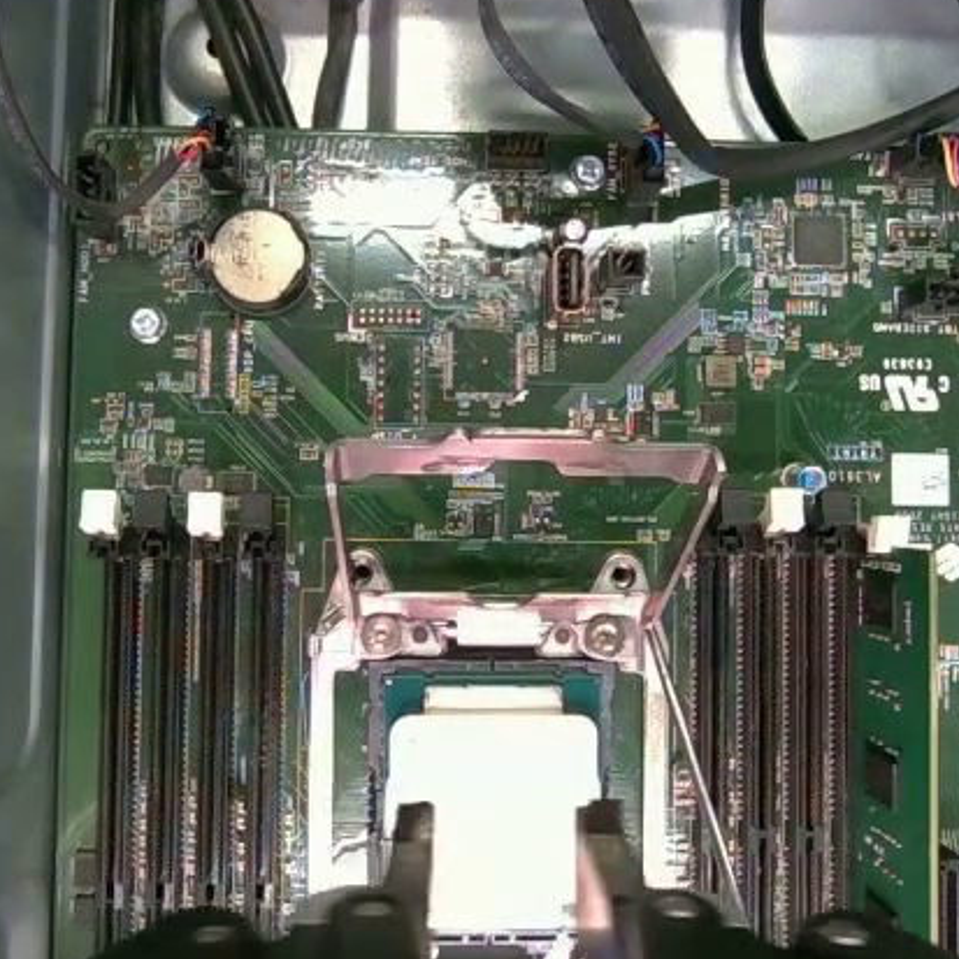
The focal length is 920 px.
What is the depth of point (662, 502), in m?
0.200
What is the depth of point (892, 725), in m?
0.179
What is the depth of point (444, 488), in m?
0.199
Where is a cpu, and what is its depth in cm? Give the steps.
Location: (493, 765)
Edge pixels: (494, 683), (494, 936)
Size in the image = 936 - 683 = 253 px
Physical size ≈ 5.2 cm
Distance from the camera = focal length · physical size / size in the image = 920 · 5.2 / 253 = 18.9 cm
